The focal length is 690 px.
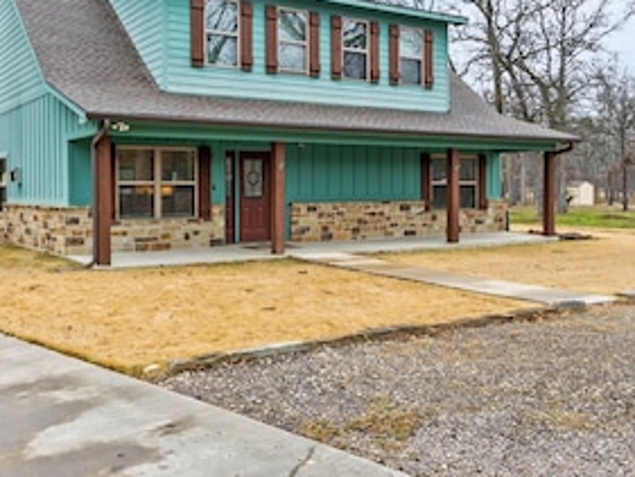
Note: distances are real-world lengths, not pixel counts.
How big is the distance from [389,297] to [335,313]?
1276mm

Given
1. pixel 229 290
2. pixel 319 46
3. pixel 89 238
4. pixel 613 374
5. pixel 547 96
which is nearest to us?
pixel 613 374

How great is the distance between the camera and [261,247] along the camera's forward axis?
13.1m

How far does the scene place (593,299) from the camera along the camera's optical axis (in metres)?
8.57

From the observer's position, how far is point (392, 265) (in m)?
11.3

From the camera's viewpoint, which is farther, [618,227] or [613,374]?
[618,227]

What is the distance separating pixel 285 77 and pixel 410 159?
11.9ft

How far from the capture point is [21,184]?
13.6m

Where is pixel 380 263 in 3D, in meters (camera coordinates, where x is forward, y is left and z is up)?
(11.53, -0.98, -0.37)

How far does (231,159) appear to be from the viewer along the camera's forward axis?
1323 cm

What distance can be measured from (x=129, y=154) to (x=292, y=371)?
7771 millimetres

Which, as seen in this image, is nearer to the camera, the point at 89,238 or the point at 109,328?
the point at 109,328

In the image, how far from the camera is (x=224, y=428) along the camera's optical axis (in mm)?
3977

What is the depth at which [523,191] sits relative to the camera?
172 feet

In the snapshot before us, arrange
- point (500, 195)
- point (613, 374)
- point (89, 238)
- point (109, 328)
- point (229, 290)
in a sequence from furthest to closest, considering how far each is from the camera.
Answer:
1. point (500, 195)
2. point (89, 238)
3. point (229, 290)
4. point (109, 328)
5. point (613, 374)

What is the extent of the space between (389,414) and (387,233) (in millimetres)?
11212

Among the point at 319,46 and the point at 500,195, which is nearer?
the point at 319,46

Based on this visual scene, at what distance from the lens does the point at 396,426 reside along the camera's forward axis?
4138 millimetres

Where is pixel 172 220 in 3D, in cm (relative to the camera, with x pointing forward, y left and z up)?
(1247, 268, 35)

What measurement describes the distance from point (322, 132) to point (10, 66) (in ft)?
22.7

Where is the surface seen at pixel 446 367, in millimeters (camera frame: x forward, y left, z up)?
(5482, -944, -948)

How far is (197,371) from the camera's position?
17.1 ft

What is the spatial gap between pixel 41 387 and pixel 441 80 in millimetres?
13672
